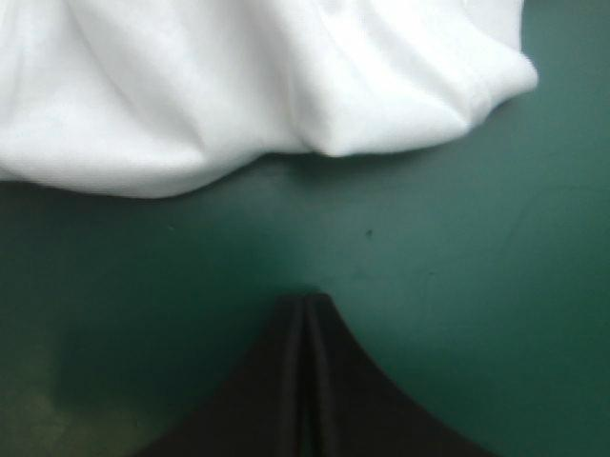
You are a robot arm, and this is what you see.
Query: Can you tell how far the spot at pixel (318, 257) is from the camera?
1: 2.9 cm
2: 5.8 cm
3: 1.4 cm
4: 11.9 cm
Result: 4
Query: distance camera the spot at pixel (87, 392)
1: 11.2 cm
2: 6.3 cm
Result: 1
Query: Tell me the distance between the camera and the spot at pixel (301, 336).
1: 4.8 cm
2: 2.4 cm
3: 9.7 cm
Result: 3
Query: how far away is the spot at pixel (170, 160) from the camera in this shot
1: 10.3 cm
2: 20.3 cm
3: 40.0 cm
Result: 1
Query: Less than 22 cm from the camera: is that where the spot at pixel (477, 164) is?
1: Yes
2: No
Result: 1
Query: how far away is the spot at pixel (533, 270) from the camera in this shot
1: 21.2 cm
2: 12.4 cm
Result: 2
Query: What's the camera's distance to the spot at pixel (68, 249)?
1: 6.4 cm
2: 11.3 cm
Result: 2
